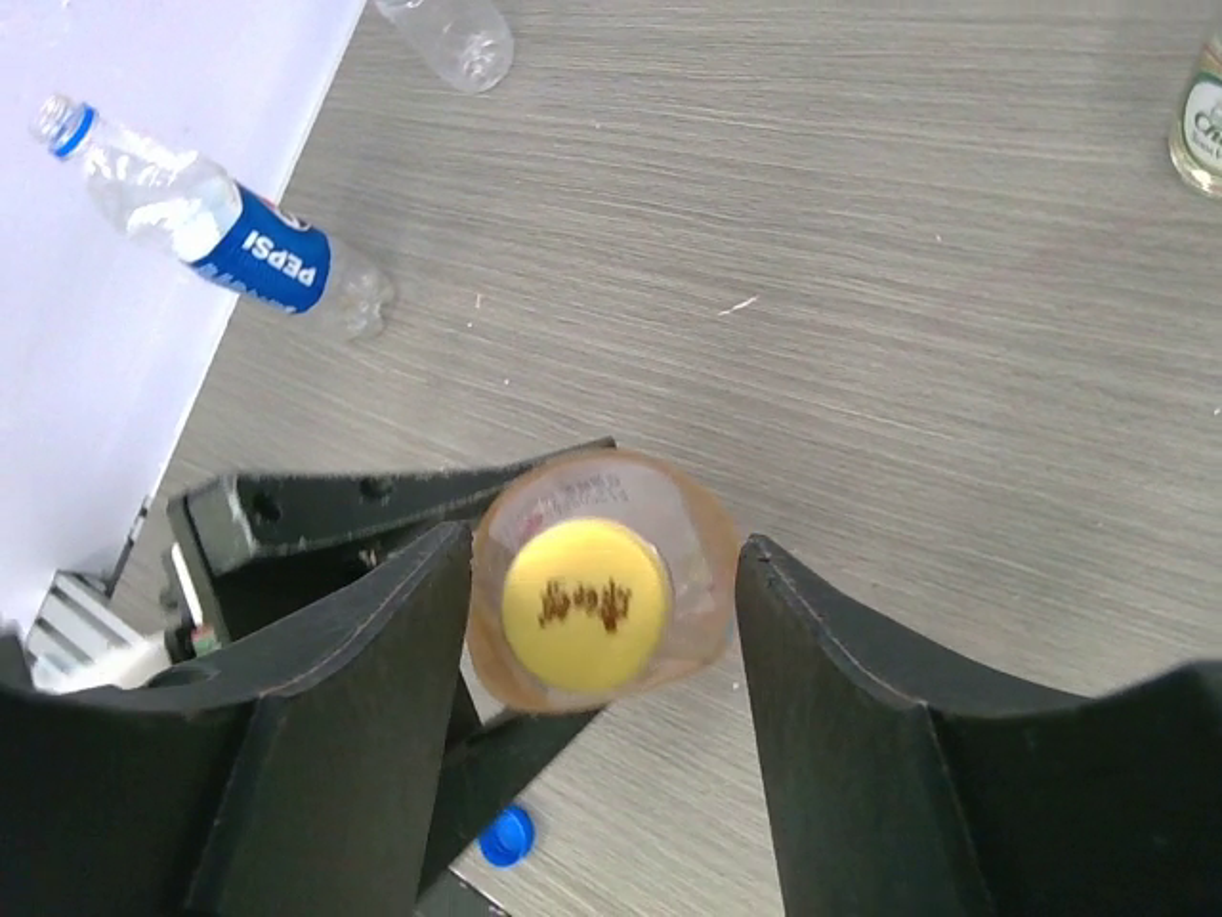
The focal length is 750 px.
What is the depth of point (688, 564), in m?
0.16
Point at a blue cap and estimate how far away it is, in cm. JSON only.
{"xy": [506, 841], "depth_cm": 42.1}
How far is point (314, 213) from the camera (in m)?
0.61
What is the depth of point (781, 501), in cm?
40.5
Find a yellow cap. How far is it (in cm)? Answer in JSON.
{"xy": [587, 583], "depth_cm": 13.1}
